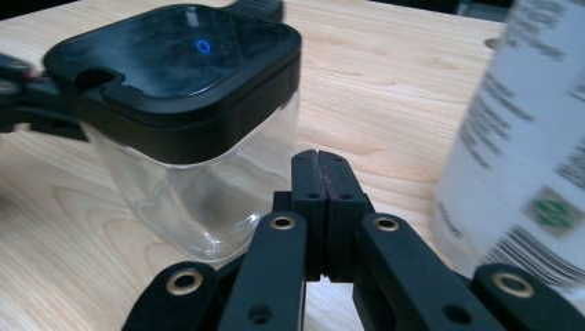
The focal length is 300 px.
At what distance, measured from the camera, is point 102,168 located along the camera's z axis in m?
0.183

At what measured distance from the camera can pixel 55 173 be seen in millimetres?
180

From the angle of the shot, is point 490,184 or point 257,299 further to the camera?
point 490,184

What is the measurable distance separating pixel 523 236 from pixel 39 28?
19.16 inches

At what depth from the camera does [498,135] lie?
105 mm

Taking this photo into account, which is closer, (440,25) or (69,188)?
(69,188)

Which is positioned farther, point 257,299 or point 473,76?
point 473,76

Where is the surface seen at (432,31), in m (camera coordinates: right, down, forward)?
(0.170, -0.163, 0.361)

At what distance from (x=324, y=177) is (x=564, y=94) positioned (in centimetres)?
7.4

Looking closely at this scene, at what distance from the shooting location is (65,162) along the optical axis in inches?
7.36

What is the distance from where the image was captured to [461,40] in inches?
13.45

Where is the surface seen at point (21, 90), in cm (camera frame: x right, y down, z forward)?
(-11.5, -3.2, 12.7)

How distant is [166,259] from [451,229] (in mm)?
132

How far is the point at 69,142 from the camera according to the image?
0.656ft

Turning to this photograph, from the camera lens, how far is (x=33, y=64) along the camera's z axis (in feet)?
0.930

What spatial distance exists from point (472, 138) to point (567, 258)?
4.9cm

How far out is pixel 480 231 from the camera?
0.117 metres

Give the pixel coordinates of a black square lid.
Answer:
[171, 62]
